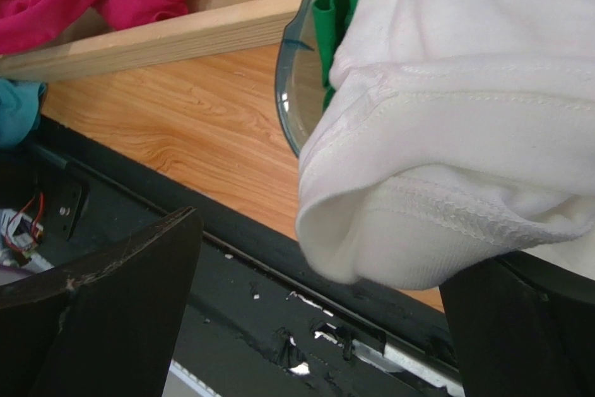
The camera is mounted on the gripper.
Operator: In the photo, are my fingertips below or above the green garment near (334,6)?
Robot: Below
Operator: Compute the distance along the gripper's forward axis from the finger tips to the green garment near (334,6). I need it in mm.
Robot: Approx. 150 millimetres
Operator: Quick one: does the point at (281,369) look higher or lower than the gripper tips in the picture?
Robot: Lower
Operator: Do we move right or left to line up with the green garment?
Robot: Right
